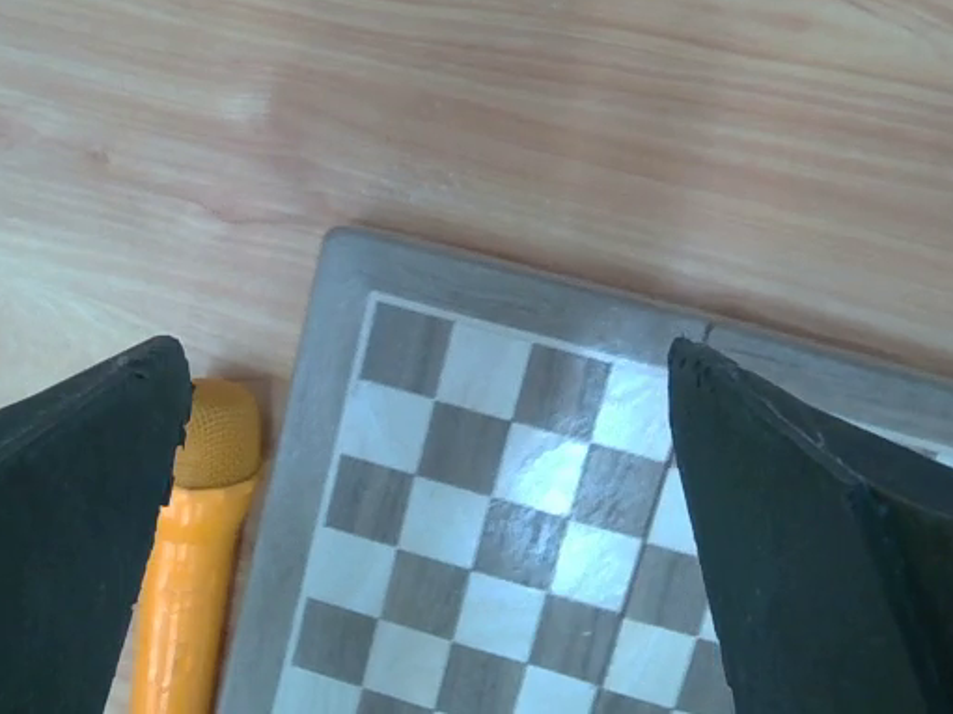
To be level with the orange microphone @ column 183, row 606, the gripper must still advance 1.3 centimeters.
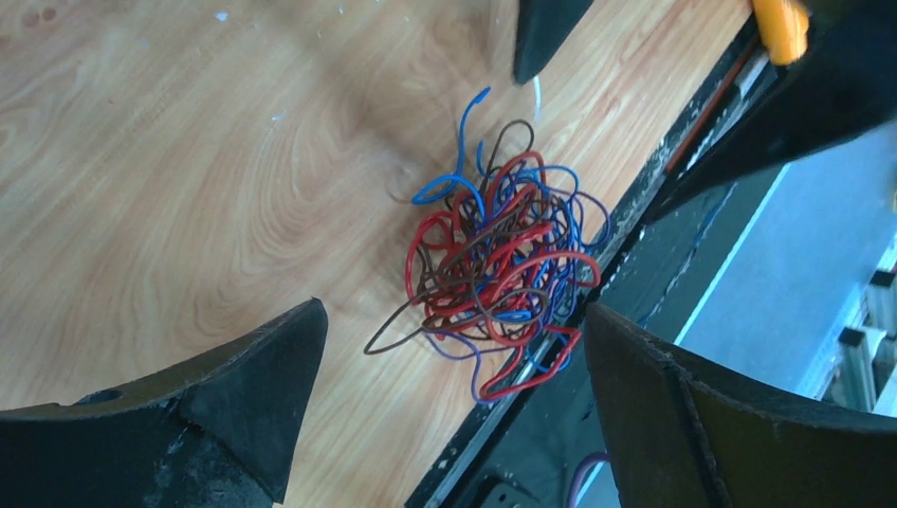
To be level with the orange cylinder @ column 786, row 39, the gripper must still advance 28.0 centimeters.
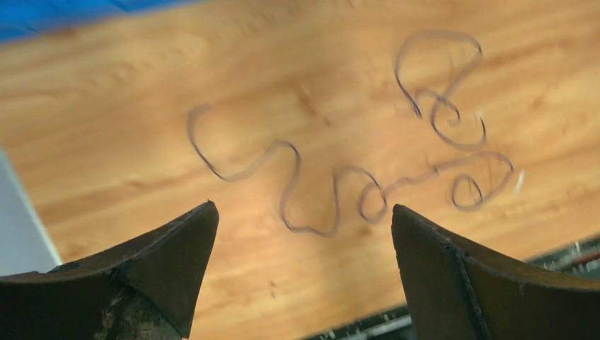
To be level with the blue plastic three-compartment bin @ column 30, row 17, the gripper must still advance 18.2 centimeters.
